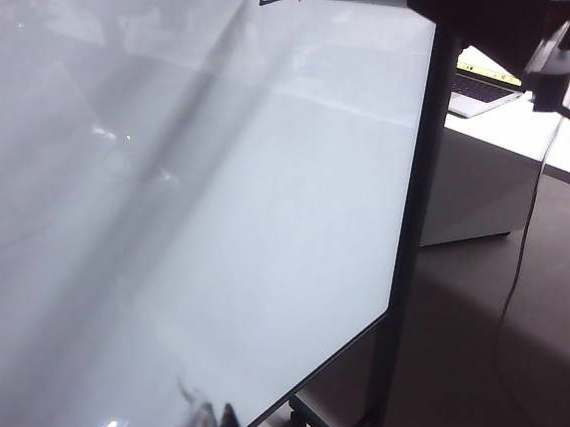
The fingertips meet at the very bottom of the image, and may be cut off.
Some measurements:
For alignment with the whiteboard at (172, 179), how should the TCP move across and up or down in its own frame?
0.060 metres left / 0.047 metres down
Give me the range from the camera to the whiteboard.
0.345 metres
